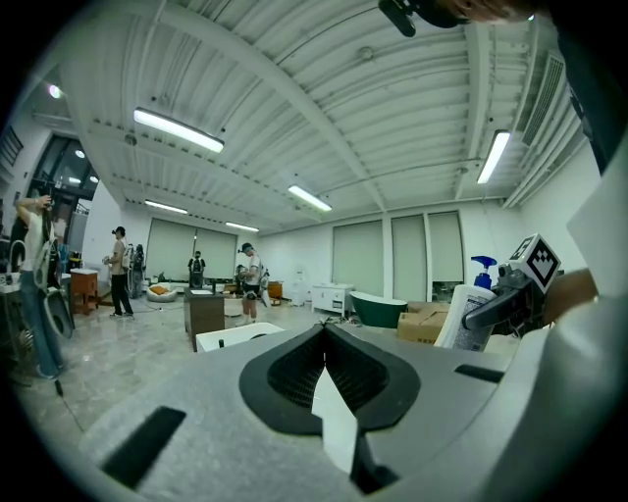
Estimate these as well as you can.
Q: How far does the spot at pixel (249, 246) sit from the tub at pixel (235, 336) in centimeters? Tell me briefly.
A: roughly 167 cm
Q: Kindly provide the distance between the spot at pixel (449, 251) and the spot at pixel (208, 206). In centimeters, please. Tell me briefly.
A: Approximately 627 cm.
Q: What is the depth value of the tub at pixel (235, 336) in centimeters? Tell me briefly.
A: I'd estimate 109 cm.
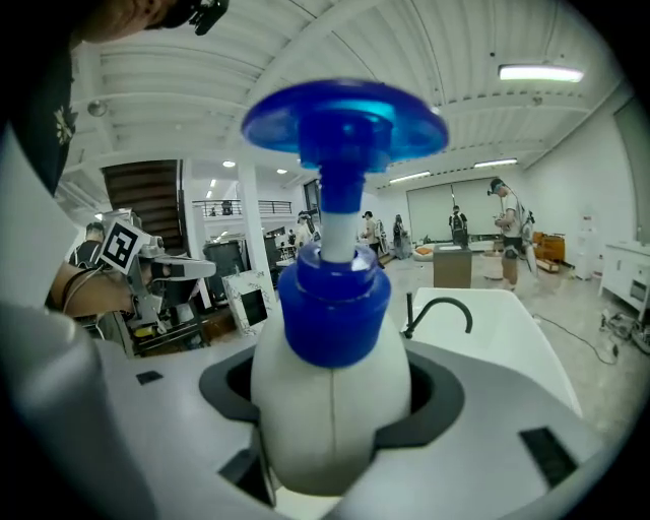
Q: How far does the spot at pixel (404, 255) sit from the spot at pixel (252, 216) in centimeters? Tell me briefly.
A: roughly 470 cm
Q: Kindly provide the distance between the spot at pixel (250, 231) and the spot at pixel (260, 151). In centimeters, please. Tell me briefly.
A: Approximately 146 cm.
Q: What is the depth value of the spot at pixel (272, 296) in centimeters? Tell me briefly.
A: I'd estimate 235 cm.
